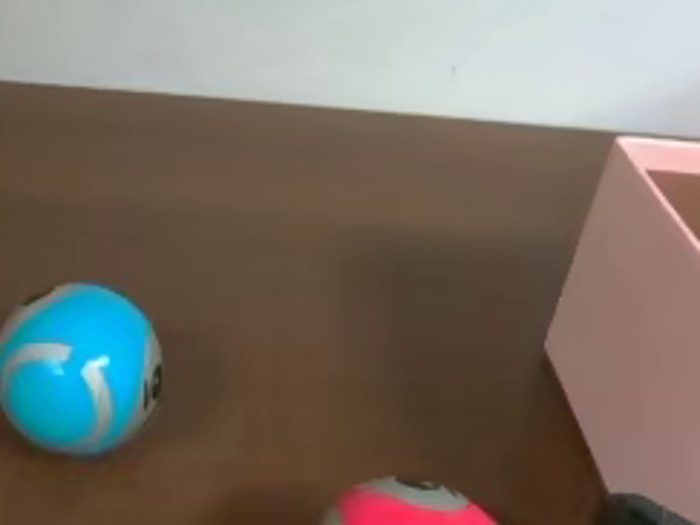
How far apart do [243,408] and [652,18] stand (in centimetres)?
40.4

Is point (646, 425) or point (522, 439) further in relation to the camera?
point (522, 439)

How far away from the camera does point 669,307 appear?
0.339 meters

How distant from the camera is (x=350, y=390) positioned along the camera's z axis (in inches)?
15.55

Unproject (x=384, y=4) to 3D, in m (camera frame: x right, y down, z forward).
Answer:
(0.020, -0.165, 0.609)

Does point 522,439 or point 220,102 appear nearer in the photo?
point 522,439

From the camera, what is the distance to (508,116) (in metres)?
0.659

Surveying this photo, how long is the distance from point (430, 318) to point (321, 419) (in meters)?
0.093

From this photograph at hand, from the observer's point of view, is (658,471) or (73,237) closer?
(658,471)

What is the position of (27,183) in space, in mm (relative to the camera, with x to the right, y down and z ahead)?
(-178, -43, 495)

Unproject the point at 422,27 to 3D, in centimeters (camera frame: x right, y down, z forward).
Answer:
(4.4, -15.1, 62.0)

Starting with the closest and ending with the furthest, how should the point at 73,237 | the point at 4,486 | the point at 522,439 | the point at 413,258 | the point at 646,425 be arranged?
the point at 4,486 → the point at 646,425 → the point at 522,439 → the point at 73,237 → the point at 413,258

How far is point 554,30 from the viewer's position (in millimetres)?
630

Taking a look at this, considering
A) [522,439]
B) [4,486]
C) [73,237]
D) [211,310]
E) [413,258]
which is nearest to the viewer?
[4,486]

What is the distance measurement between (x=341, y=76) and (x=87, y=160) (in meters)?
0.189

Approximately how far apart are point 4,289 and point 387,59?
31.9cm

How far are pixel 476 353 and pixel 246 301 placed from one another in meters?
0.104

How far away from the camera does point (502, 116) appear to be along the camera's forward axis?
2.161ft

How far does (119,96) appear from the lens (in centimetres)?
61.1

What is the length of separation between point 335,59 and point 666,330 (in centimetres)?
34.4

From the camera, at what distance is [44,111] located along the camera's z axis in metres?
0.577

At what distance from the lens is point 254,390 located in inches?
15.11

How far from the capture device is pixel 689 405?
321 millimetres
